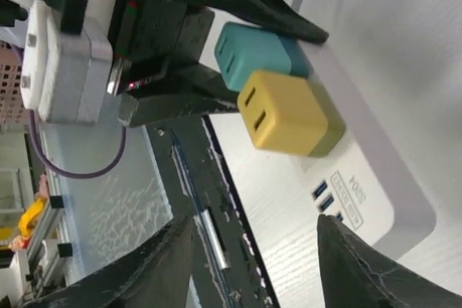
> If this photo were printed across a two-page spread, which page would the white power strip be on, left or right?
right
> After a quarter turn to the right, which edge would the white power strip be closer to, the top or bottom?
bottom
